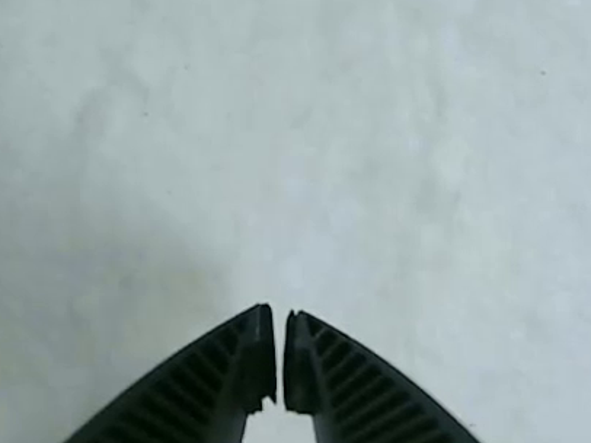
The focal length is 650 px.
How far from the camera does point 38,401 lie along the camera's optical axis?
141 millimetres

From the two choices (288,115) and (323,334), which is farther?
(288,115)

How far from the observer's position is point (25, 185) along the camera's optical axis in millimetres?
143

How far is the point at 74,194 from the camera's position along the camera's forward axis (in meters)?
0.144

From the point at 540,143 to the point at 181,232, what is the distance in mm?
88

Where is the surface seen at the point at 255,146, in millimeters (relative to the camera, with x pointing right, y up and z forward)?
(-9, 17, 150)

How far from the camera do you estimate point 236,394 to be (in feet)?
0.357

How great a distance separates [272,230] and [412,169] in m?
0.036

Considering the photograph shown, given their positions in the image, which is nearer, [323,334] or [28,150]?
[323,334]

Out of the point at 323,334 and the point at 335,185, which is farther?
the point at 335,185

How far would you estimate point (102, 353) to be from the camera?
14.3 cm

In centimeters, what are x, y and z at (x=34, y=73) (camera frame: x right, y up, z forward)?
(-5.6, 3.1, 14.4)

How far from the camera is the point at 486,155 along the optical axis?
156 millimetres

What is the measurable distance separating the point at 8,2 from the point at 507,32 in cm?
11.3

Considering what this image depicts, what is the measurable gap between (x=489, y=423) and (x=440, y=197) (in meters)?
0.055

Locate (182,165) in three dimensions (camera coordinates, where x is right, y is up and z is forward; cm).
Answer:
(-2.5, 1.2, 14.7)

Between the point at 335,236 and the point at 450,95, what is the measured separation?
0.143ft

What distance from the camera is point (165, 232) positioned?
146 millimetres

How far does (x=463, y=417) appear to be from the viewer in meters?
0.153

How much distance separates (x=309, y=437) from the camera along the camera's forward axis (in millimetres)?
148

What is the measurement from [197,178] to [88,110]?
2.7 centimetres
